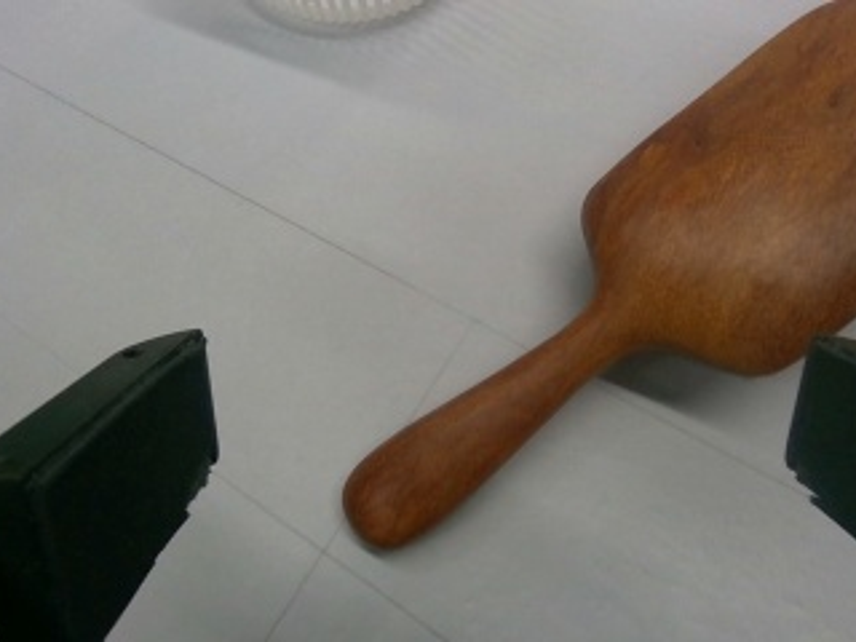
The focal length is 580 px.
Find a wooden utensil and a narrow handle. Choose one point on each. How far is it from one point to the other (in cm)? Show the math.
Wooden utensil: pixel (835, 159), depth ≈ 16.7 cm
Narrow handle: pixel (421, 474), depth ≈ 17.3 cm
Offset in the image plane ≈ 15.2 cm
Depth offset = 17.3 − 16.7 = 0.6 cm
Total distance = √(offset in the image plane² + depth offset²) = √(15.2² + 0.6²) = 15.2 cm
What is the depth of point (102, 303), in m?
0.23
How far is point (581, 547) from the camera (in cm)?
17.9
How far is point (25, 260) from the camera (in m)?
0.24
